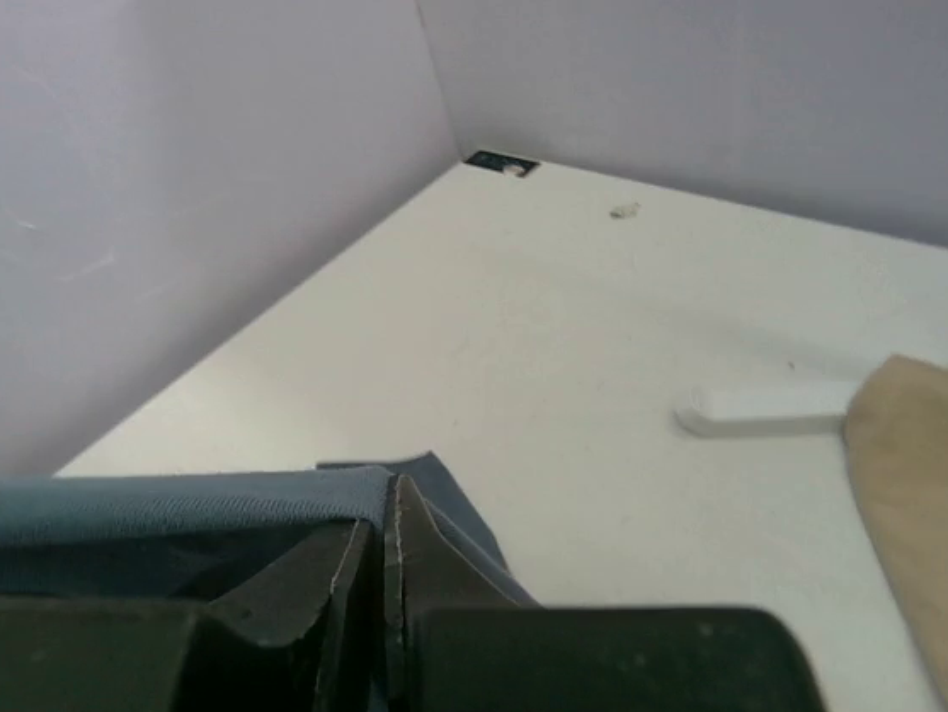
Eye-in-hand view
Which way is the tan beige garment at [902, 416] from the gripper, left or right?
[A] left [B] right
B
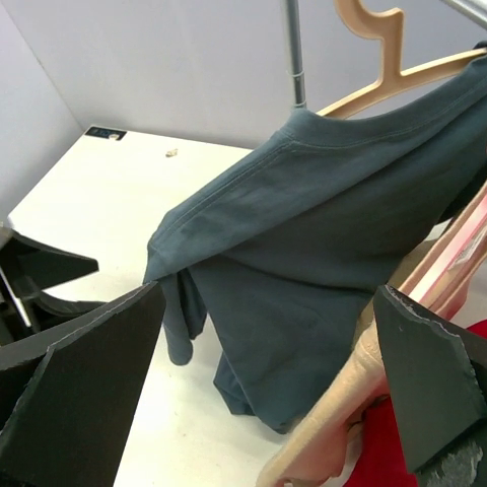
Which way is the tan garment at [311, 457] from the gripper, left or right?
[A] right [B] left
A
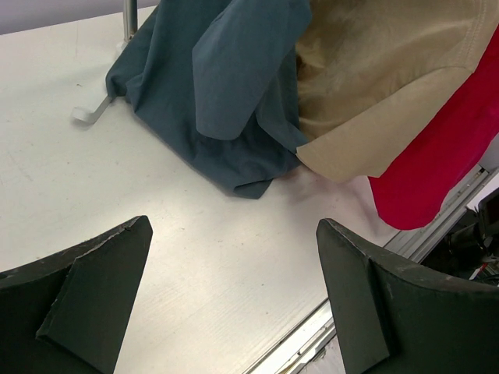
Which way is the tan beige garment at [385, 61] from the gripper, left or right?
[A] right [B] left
A
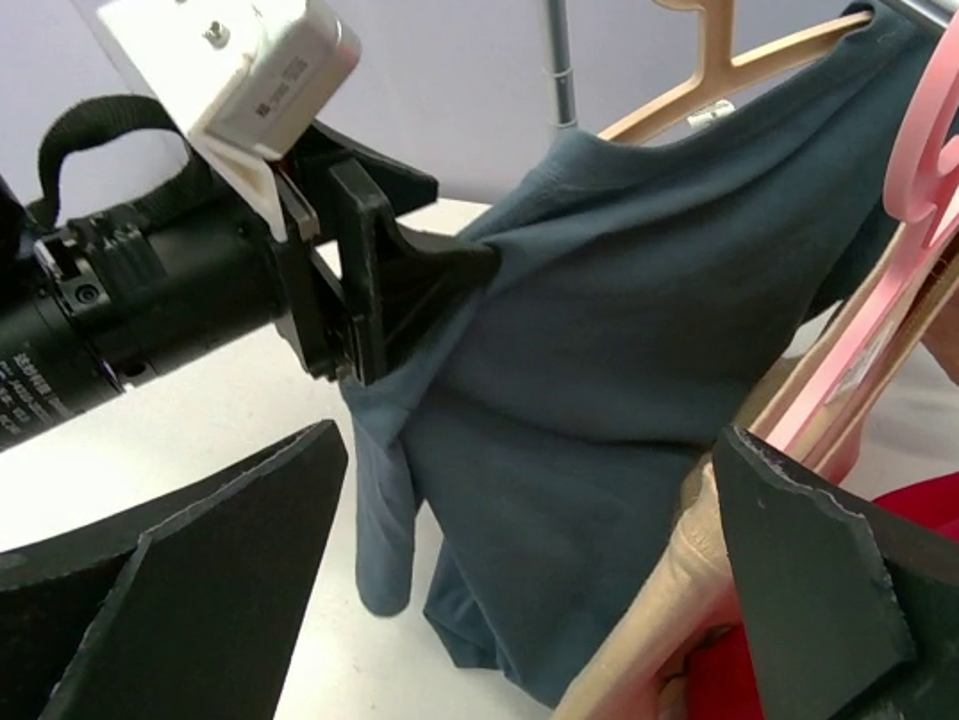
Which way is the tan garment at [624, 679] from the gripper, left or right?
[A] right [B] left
A
